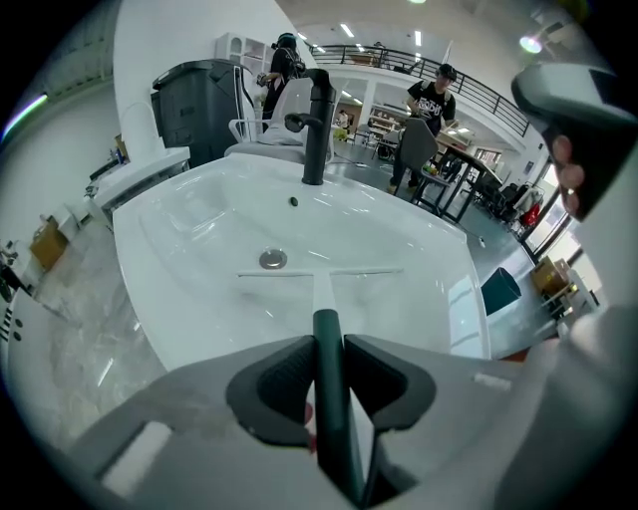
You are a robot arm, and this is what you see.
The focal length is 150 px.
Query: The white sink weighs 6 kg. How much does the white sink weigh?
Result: The white sink weighs 6 kg.
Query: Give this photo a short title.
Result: Gripper at the washbasin
Query: In this picture, how far from the camera is the spot at (390,205)?
Result: 26.9 cm
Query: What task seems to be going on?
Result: A gripper is using a squeegee-like tool to wipe a sink.
Query: Now determine: the black faucet near (316,125) or the spot at (436,149), which is farther from the camera?
Result: the spot at (436,149)
Query: Give me the range from the camera to the spot at (252,144).
Result: 63.0 cm
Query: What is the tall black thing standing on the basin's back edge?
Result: It is a faucet.
